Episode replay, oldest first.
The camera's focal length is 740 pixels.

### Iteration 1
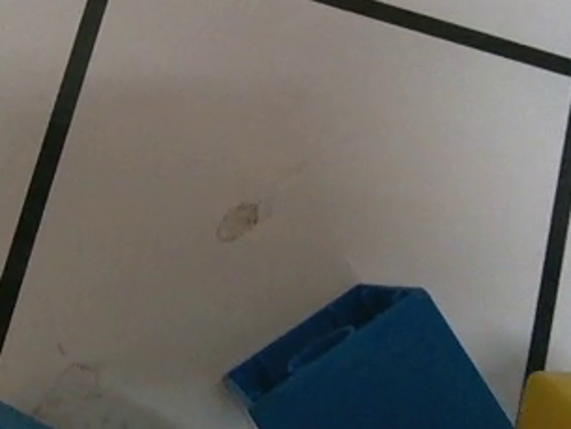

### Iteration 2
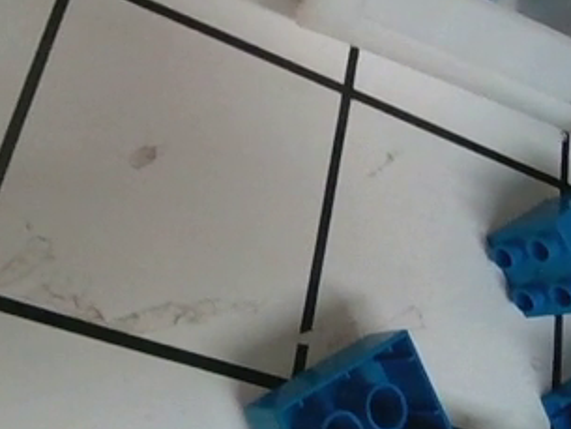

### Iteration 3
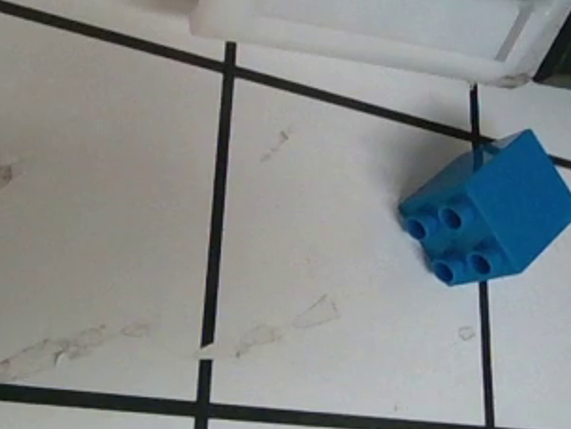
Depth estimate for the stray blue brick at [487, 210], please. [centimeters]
Around 22.5 cm.
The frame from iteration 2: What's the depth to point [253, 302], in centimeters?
Point [253, 302] sits about 22.2 cm away.
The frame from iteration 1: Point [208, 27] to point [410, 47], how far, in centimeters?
~4.1 cm
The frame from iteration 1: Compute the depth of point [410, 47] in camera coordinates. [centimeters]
Approximately 14.9 cm.
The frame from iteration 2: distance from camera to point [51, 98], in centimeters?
Approximately 20.5 cm.
